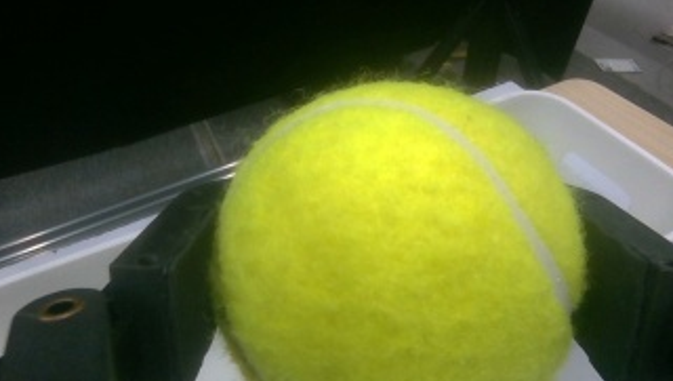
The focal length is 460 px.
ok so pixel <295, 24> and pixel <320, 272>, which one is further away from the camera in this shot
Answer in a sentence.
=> I'd go with pixel <295, 24>.
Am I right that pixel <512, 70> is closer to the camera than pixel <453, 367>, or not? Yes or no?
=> no
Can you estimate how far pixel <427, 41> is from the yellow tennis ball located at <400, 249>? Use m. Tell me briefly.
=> Somewhere around 1.35 meters.
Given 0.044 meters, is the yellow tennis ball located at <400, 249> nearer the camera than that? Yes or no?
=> no
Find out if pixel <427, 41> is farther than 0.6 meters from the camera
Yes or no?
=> yes
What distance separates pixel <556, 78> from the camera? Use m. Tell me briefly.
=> About 1.33 meters.
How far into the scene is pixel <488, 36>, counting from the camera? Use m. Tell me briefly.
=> Around 1.35 meters.
